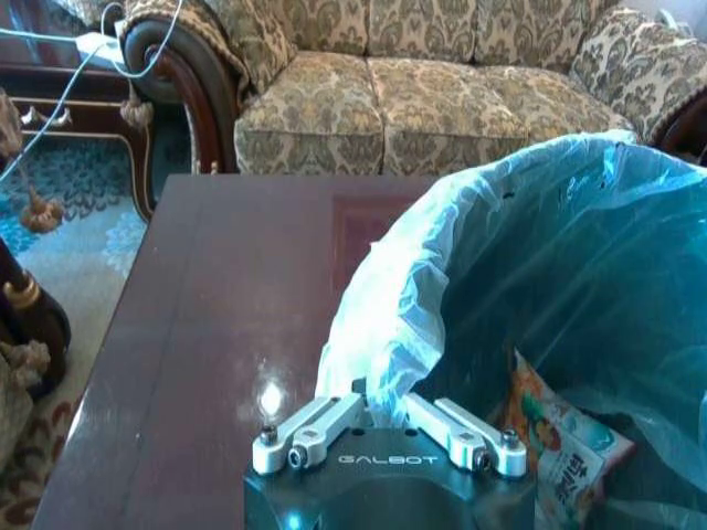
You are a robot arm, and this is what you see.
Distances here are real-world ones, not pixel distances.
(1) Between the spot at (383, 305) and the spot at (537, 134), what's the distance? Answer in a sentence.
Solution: The distance is about 140.1 cm.
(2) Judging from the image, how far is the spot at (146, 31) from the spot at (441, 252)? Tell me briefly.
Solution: About 124.3 cm apart.
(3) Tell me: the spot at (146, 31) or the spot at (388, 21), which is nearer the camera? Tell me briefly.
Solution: The spot at (146, 31), by the look of it.
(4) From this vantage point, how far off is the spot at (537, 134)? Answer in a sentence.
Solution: It's about 136.1 cm away.
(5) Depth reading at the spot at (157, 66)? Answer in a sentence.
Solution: I'd estimate 111.2 cm.
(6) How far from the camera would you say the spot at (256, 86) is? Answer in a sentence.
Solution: Its depth is about 127.4 cm.
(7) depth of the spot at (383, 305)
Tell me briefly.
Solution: Approximately 19.4 cm.
